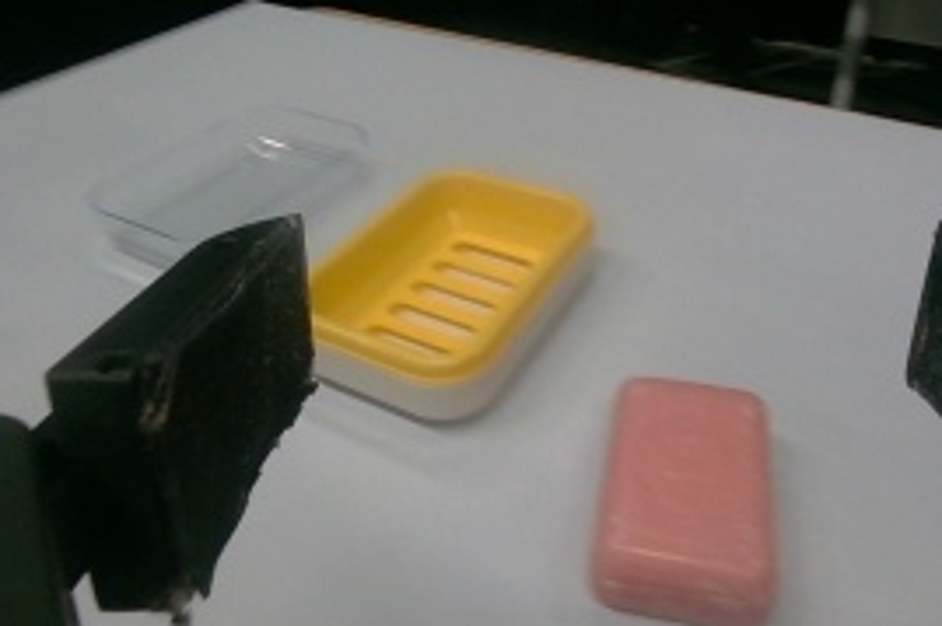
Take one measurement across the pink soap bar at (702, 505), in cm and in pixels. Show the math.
Real span: about 5.0 cm
Opposite edges: (604, 490), (774, 516)
Span in pixels = sqrt((774 - 604)^2 + (516 - 490)^2) = 172 px
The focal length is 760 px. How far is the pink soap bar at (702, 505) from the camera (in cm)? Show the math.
Distance from the camera = focal length * real span / span in pixels = 760 * 5.0 / 172 = 22.1 cm
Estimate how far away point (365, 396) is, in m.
0.31
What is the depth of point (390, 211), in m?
0.36
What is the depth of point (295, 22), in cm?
69.5
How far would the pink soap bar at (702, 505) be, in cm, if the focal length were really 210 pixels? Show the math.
Distance from the camera = focal length * real span / span in pixels = 210 * 5.0 / 172 = 6.1 cm
